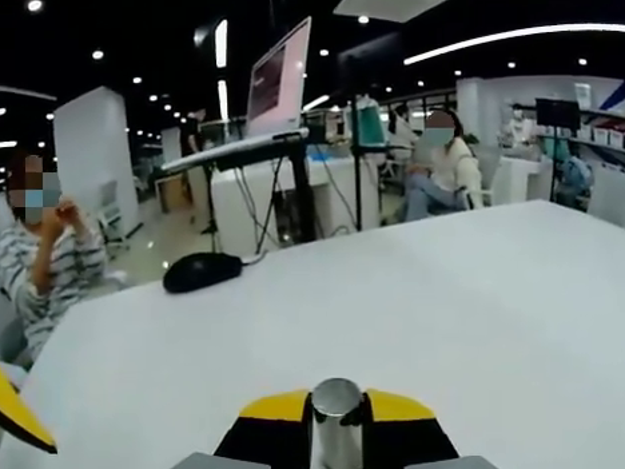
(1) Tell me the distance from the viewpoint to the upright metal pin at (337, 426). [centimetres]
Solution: Roughly 9.4 cm.
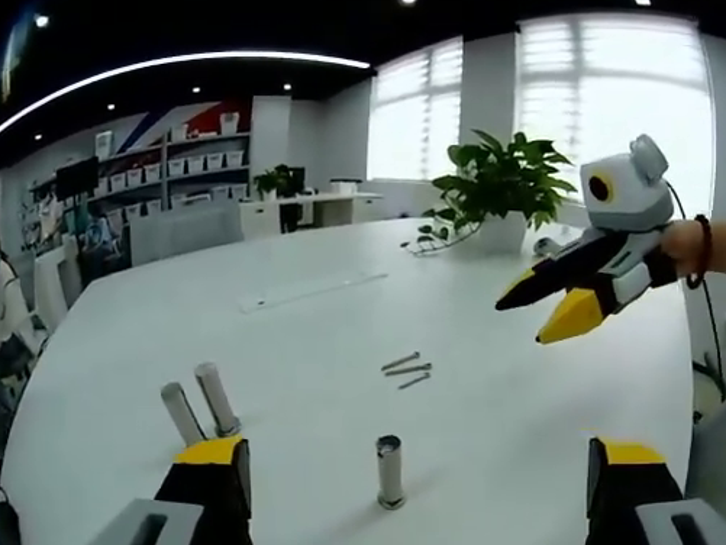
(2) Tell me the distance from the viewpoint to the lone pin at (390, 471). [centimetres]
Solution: Roughly 14.6 cm.
